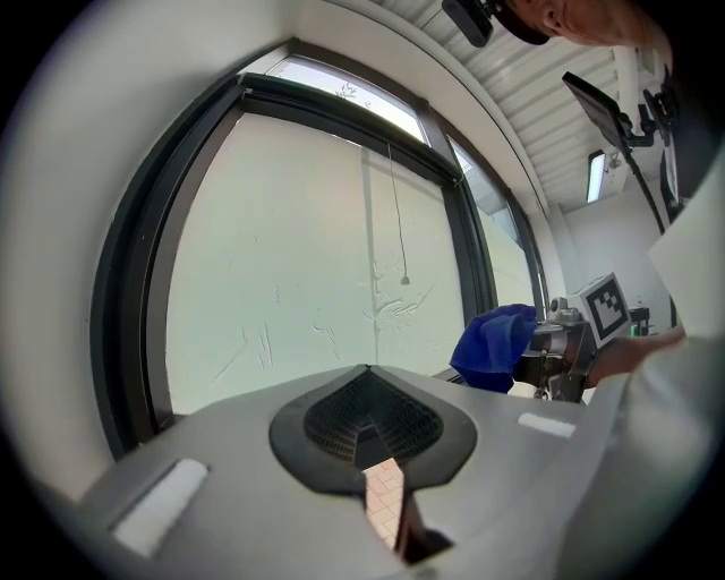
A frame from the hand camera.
what is distance between the spot at 401,150 and the cloth at 493,346 Answer: 61.4 centimeters
How far is the spot at 369,148 from where the picture was taken? Answer: 49.8 centimeters
Kindly provide the distance between the spot at 369,148 and the spot at 390,404. Answer: 68.2 centimeters
please estimate depth for the spot at 317,329 Answer: 31.7 centimeters
Checking: how far is the cloth at 493,346 from my camera right now? Answer: 15.1 centimeters
What distance separates the spot at 390,404 from the camera? Answer: 8.3 centimeters
how much behind the spot at 347,407 is the spot at 253,289 Answer: 18.8 centimeters
